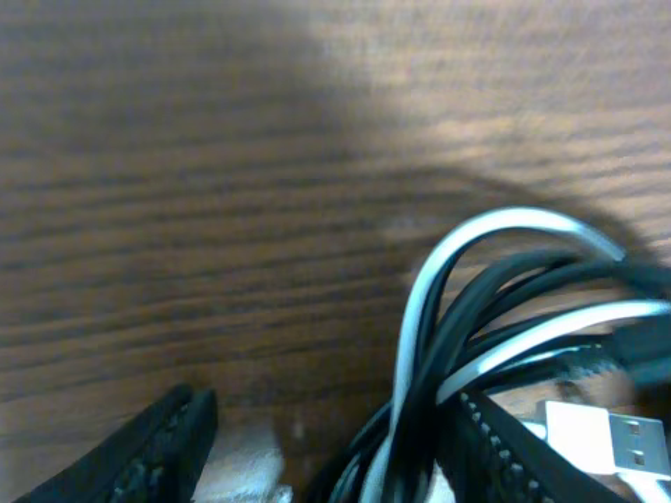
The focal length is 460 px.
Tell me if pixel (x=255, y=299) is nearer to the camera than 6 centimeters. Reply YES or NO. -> NO.
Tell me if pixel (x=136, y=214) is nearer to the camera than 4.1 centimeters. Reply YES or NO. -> NO.
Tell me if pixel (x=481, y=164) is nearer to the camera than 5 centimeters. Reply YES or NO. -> NO.
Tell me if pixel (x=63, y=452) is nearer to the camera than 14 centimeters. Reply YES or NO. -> YES.
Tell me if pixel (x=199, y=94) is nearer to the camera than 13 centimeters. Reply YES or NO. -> YES.
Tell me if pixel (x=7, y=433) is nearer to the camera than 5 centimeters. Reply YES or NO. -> NO.
